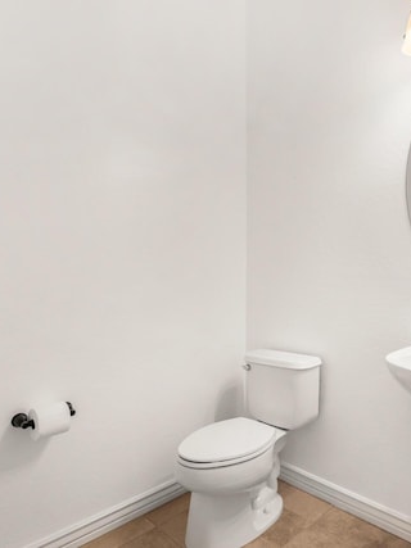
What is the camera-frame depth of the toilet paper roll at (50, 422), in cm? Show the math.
Edges: (34, 423), (73, 416)
Actual span parallel to the image plane: about 14.4 cm
Span in pixels = sqrt((73 - 34)^2 + (423 - 416)^2) = 40 px
Focal length: about 380 px
Distance from the camera = focal length * actual span / span in pixels = 380 * 14.4 / 40 = 136.8 cm
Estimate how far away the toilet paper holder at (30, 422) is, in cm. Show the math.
Edges: (10, 424), (75, 409)
Actual span parallel to the image plane: about 23.9 cm
Span in pixels = sqrt((75 - 10)^2 + (424 - 409)^2) = 67 px
Distance from the camera = focal length * actual span / span in pixels = 380 * 23.9 / 67 = 135.6 cm
